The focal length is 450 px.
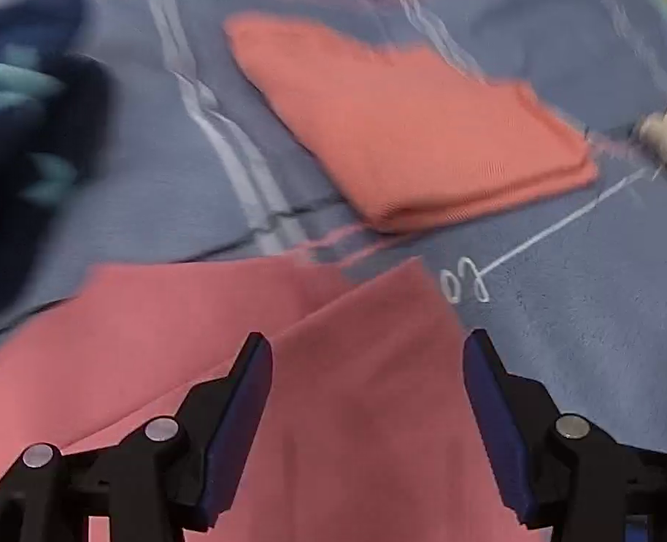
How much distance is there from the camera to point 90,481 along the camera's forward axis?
70 millimetres

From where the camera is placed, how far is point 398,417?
169mm

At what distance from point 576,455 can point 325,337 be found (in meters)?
0.113

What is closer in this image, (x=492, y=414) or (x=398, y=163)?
(x=492, y=414)

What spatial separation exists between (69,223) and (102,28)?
0.637 ft

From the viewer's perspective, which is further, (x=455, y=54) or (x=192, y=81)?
(x=455, y=54)

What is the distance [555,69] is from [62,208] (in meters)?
0.496

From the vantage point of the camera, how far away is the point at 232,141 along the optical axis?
24.2 cm

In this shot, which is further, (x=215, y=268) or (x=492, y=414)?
(x=215, y=268)

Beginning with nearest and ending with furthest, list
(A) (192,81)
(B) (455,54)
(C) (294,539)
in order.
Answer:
(C) (294,539), (A) (192,81), (B) (455,54)

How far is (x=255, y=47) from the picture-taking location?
32.2cm

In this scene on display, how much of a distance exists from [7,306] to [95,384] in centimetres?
5.8

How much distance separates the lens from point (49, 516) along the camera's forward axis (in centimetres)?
5.6

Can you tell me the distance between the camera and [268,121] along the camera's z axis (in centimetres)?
27.1

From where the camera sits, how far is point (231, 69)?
31.7 cm

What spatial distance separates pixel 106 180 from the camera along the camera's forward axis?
222 mm

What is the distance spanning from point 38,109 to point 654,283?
1.243 feet

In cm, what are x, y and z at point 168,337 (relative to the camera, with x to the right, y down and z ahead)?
(-6.6, 2.8, 17.1)

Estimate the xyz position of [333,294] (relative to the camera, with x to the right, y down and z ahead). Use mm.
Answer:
(0, 10, 190)

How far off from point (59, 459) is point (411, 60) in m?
0.403

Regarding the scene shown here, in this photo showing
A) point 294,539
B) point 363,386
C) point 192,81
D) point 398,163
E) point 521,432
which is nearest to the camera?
point 521,432

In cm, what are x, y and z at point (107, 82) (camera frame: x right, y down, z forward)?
(-15.5, -12.2, 25.4)

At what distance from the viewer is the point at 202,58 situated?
0.312 metres
